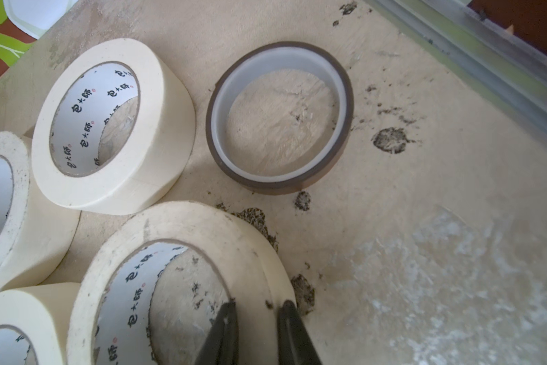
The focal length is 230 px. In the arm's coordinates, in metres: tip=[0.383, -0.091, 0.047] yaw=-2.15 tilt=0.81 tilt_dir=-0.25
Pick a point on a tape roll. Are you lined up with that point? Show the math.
Tape roll: at (118, 72)
Where the gripper would land if lowered vertically: (257, 315)
Offset right in the image ≈ -0.114 m
Offset up in the image ≈ 0.147 m
Image right, in the arm's axes = (cos(yaw), sin(yaw)) = (cos(-2.15), sin(-2.15)) = (-0.547, -0.837)
Image up, in the arm's axes = (-sin(yaw), cos(yaw)) = (0.837, -0.547)
Move = offset right * image right + offset up * image up = -0.114 * (-0.547, -0.837) + 0.147 * (0.837, -0.547) = (0.185, 0.015) m
Target = tip + move = (0.383, -0.091) + (0.185, 0.015) = (0.568, -0.076) m
Length of the move = sqrt(0.185^2 + 0.015^2) = 0.186 m
Lined up (within 0.02 m)? 0.186 >= 0.02, so no
